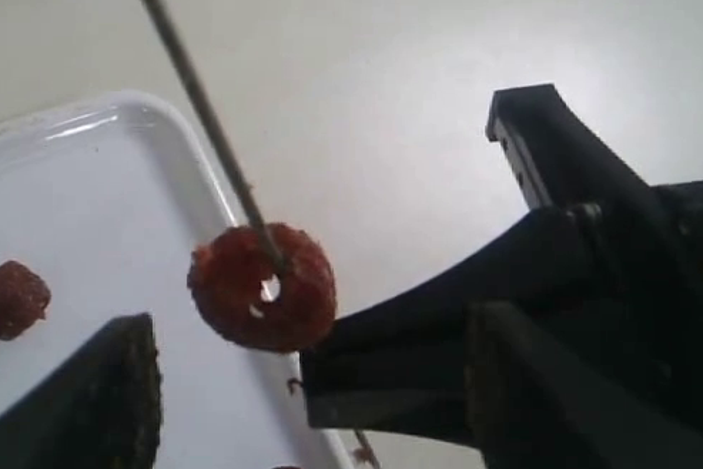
how far the tray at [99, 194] from gripper fingers
In cm, please. No need to be exact. Answer in JSON.
Answer: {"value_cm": 21}
